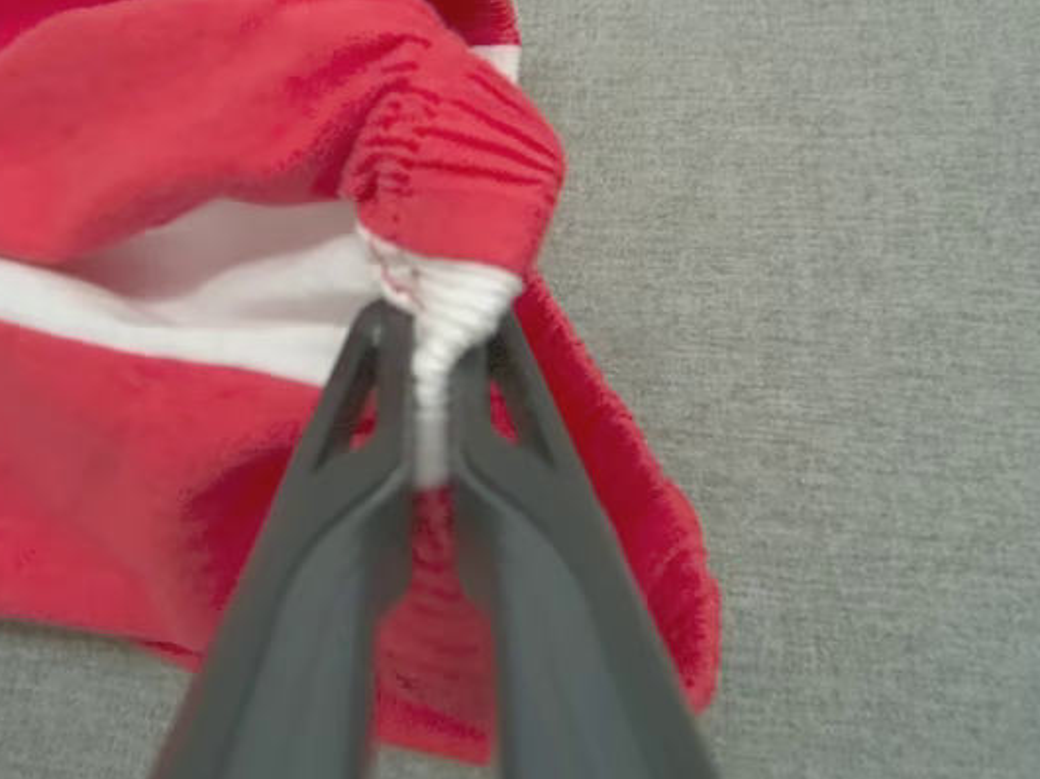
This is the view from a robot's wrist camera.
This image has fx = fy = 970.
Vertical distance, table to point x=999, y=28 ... 0.0 cm
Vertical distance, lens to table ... 17.5 cm
